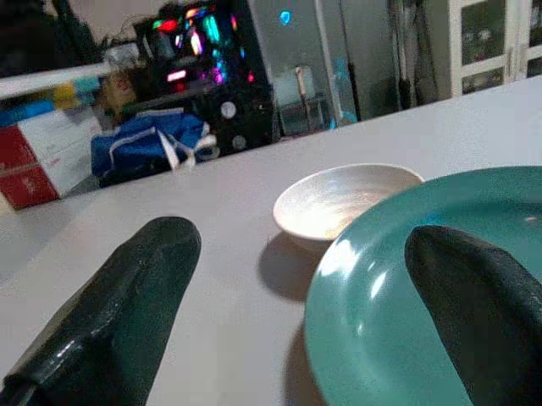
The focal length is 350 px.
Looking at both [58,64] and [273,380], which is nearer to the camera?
[273,380]

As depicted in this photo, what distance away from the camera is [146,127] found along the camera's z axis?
84.2 cm

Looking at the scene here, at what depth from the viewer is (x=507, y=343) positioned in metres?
0.063

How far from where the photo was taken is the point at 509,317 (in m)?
0.062

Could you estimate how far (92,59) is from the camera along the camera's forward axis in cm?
105.8

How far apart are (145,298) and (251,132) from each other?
97.9 centimetres

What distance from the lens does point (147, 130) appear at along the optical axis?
2.696 ft

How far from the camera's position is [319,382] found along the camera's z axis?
16.4 centimetres

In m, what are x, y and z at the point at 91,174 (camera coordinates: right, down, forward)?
(-0.502, -0.081, 0.950)

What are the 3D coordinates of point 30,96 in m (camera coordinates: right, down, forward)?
(-0.605, -0.267, 0.851)

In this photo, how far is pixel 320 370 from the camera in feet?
0.560

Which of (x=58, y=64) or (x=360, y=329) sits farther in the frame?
(x=58, y=64)

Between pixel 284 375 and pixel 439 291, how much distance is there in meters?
0.173

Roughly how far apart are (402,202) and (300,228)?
0.115 m

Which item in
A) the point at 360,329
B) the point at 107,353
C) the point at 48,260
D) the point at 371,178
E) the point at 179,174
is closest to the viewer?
the point at 107,353

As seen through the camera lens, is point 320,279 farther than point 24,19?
No

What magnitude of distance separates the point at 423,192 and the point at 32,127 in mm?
897

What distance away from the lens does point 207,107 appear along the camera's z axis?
0.993 meters

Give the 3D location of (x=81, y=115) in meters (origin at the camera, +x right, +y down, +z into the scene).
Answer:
(-0.539, -0.249, 0.964)

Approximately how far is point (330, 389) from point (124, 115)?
1160 mm

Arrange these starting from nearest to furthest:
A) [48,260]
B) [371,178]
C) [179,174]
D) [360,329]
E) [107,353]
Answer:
1. [107,353]
2. [360,329]
3. [371,178]
4. [48,260]
5. [179,174]

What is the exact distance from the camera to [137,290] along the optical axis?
6.7cm
